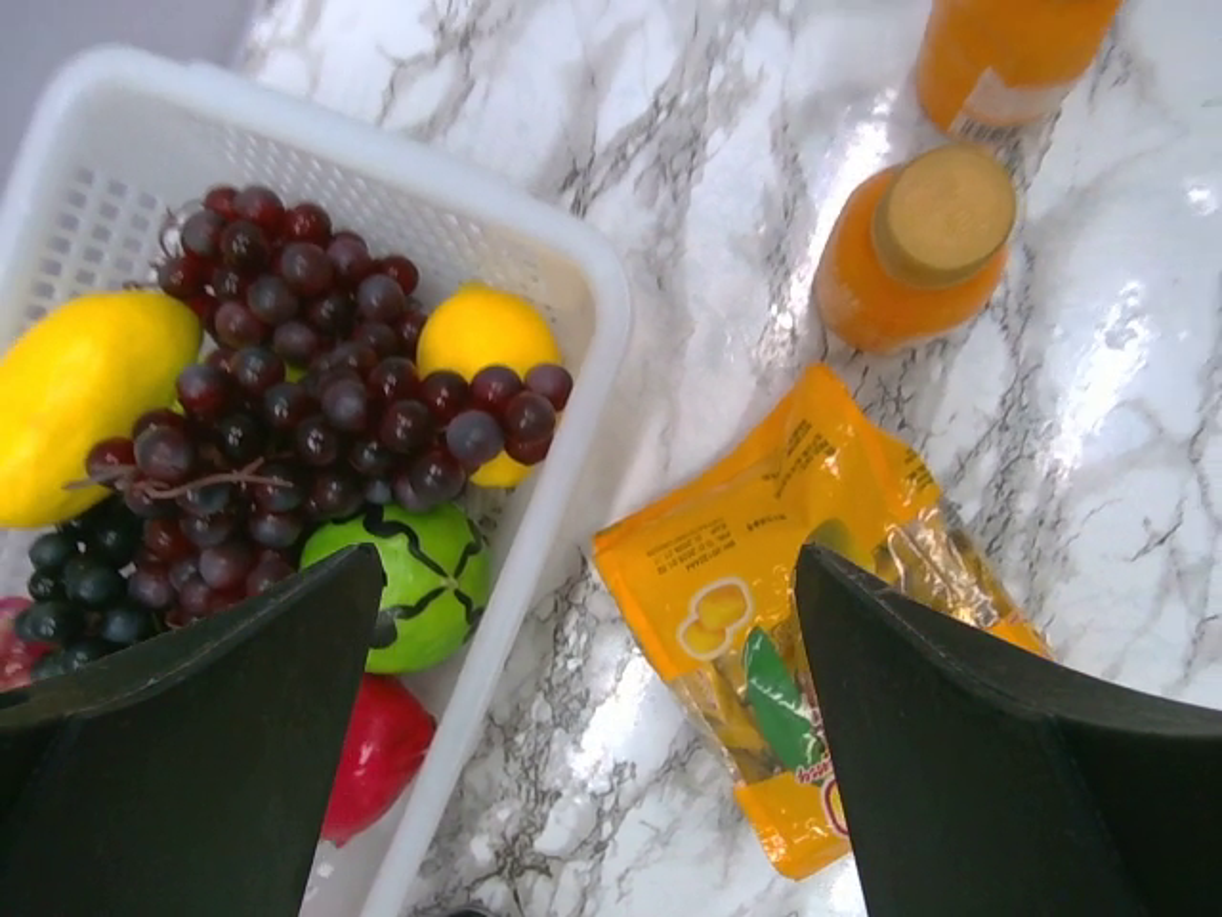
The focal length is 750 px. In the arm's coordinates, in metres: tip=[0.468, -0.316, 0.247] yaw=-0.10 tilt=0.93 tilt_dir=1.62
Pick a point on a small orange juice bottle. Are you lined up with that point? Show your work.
Small orange juice bottle: at (883, 285)
Spot straight below the gripper: (674, 531)
Error right in the picture ~ 0.076 m
Error up in the picture ~ 0.085 m
Picture right, in the arm's axes = (cos(yaw), sin(yaw)) = (cos(-0.10), sin(-0.10)) = (0.995, -0.100)
Picture up, in the arm's axes = (-sin(yaw), cos(yaw)) = (0.100, 0.995)
Move = error right * picture right + error up * picture up = 0.076 * (0.995, -0.100) + 0.085 * (0.100, 0.995) = (0.084, 0.077) m
Goal = tip + move = (0.468, -0.316) + (0.084, 0.077) = (0.552, -0.239) m
Distance to move = sqrt(0.084**2 + 0.077**2) = 0.114 m
Lined up (within 0.02 m)? 0.114 >= 0.02, so no
